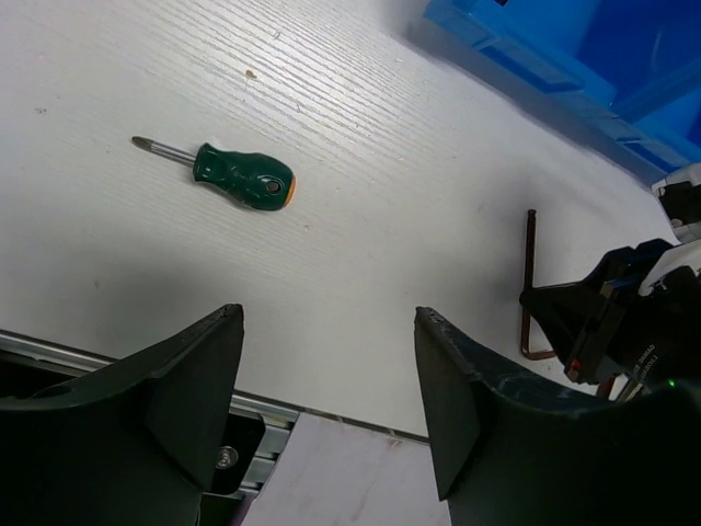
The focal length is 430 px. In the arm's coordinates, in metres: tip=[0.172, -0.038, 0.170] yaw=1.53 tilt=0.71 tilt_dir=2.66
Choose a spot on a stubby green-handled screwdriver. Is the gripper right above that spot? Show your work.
Stubby green-handled screwdriver: pixel (256, 180)
Spot straight below the gripper: (255, 236)
Gap right in the image ≈ -0.002 m
Gap up in the image ≈ 0.040 m
Image right, in the arm's axes = (cos(yaw), sin(yaw)) = (cos(1.53), sin(1.53)) = (0.041, 0.999)
Image up, in the arm's axes = (-sin(yaw), cos(yaw)) = (-0.999, 0.041)
Move = gap right × image right + gap up × image up = -0.002 × (0.041, 0.999) + 0.040 × (-0.999, 0.041) = (-0.040, 0.000) m
New position = tip + move = (0.172, -0.038) + (-0.040, 0.000) = (0.132, -0.038) m
Distance to move = √((-0.040)² + 0.000²) = 0.040 m
Lined up (within 0.02 m)? 0.040 ≥ 0.02, so no
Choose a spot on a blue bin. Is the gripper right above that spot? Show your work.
Blue bin: pixel (619, 60)
Spot straight below the gripper: (255, 236)
Gap right in the image ≈ 0.251 m
Gap up in the image ≈ 0.119 m
Image right, in the arm's axes = (cos(yaw), sin(yaw)) = (cos(1.53), sin(1.53)) = (0.041, 0.999)
Image up, in the arm's axes = (-sin(yaw), cos(yaw)) = (-0.999, 0.041)
Move = gap right × image right + gap up × image up = 0.251 × (0.041, 0.999) + 0.119 × (-0.999, 0.041) = (-0.109, 0.256) m
New position = tip + move = (0.172, -0.038) + (-0.109, 0.256) = (0.063, 0.218) m
Distance to move = √((-0.109)² + 0.256²) = 0.278 m
Lined up (within 0.02 m)? 0.278 ≥ 0.02, so no
